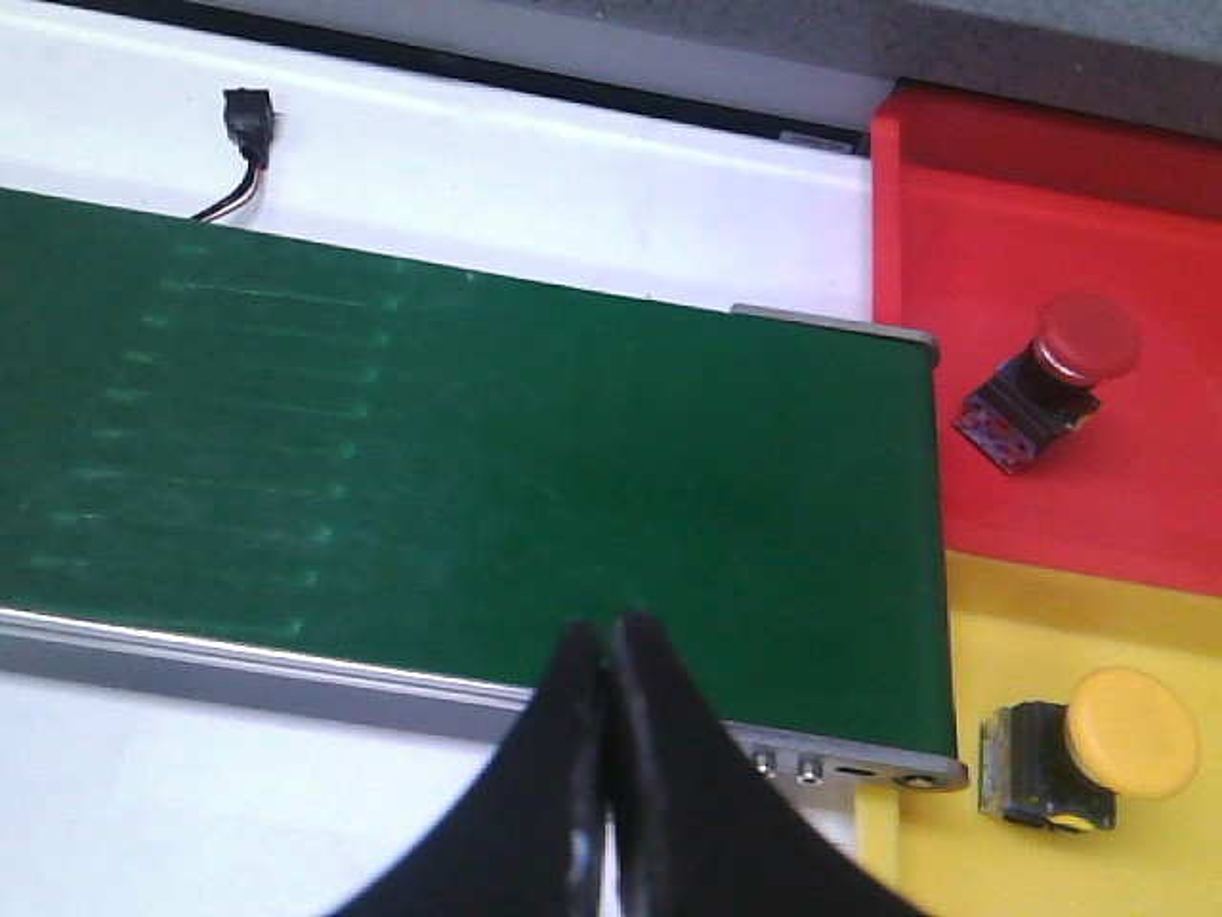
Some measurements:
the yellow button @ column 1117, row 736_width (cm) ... 4
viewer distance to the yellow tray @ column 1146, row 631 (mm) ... 365
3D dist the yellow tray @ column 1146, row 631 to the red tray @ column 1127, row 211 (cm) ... 24
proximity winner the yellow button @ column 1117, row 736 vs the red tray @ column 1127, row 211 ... yellow button
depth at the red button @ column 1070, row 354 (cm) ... 35
